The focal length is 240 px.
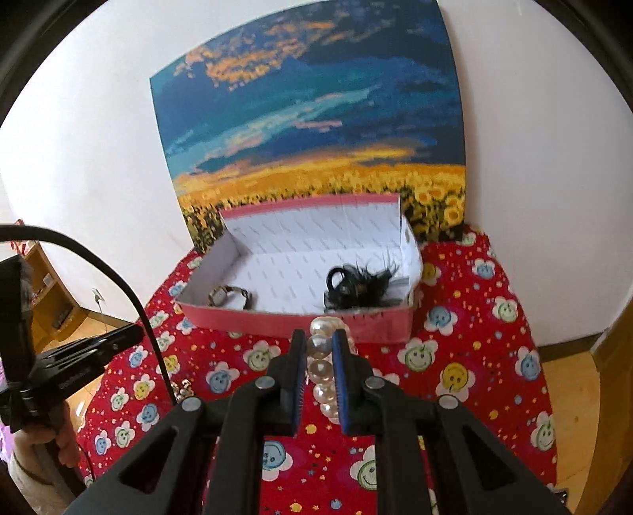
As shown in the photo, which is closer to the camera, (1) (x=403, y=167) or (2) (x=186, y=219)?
(1) (x=403, y=167)

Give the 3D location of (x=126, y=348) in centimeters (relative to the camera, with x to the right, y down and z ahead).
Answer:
(-18.3, 7.1, 17.0)

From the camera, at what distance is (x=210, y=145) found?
33.4 cm

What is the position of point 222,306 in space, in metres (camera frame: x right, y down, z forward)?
(-0.133, 0.045, 0.321)

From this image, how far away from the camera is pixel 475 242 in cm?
32.2

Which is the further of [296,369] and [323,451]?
[323,451]

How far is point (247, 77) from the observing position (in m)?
0.260

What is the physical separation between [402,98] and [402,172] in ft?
0.351

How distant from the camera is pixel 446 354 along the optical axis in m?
0.204

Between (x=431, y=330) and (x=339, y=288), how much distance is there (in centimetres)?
10.9

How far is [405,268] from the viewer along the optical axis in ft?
0.967

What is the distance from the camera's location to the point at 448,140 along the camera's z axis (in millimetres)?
259

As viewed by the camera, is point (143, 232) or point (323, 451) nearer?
point (323, 451)

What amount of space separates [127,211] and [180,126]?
374 millimetres

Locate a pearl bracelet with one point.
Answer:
[323,370]

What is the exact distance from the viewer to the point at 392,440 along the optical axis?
0.048m

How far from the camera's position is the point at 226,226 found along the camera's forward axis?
15.11 inches

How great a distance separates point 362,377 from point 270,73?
1.236 ft
